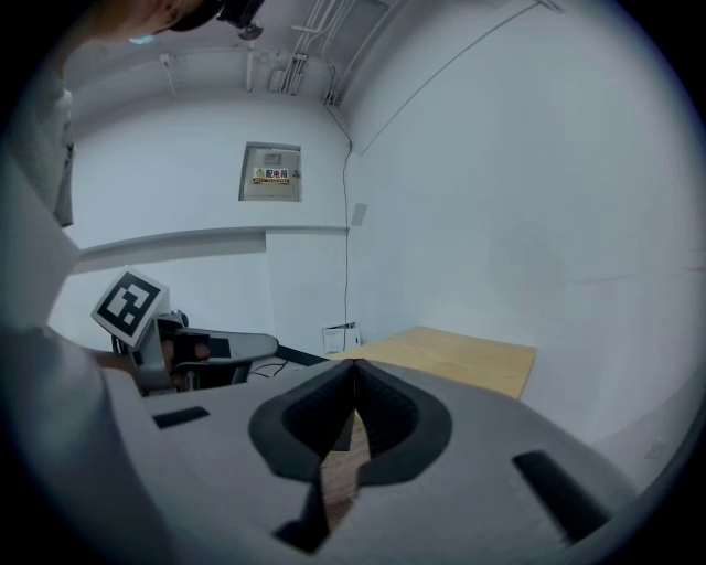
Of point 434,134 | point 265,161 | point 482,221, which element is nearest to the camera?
point 482,221

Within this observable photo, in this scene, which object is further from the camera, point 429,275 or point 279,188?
point 279,188

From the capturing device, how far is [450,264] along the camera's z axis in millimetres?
718

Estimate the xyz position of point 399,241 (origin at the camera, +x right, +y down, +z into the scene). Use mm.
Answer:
(281, -228, 1002)

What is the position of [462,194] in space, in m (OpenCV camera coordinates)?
(0.481, -0.370, 0.621)

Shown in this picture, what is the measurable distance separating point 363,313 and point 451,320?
756 millimetres

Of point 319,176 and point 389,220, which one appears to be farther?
point 319,176

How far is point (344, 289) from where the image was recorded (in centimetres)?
133.7

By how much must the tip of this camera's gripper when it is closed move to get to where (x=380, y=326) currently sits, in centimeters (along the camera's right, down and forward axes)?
(20.2, 31.9, 113.8)

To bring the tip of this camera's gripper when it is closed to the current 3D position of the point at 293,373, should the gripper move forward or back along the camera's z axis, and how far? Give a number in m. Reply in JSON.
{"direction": "back", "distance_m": 0.026}

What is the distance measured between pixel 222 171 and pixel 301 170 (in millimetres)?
615

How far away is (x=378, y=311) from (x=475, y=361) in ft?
2.743

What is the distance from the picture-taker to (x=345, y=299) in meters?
1.338

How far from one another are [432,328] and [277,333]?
1007 millimetres

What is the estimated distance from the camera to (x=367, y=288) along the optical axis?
4.412 ft

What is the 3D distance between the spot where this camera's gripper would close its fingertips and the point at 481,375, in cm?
49.3

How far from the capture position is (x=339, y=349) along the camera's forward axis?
3.993 feet

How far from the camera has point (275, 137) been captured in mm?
1081

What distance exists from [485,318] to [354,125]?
1874mm

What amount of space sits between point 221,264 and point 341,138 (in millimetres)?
1550

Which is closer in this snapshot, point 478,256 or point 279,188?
point 478,256

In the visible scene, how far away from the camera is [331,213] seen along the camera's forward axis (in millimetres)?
1261

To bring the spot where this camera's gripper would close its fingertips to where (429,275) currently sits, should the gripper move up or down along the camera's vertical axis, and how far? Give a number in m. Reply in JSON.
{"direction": "up", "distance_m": 0.066}

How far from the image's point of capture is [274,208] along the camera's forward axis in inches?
42.24

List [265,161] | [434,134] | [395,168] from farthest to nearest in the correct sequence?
[265,161]
[395,168]
[434,134]

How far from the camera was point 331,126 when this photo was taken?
130.9 centimetres

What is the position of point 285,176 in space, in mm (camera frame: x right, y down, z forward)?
(-556, -814, 1155)
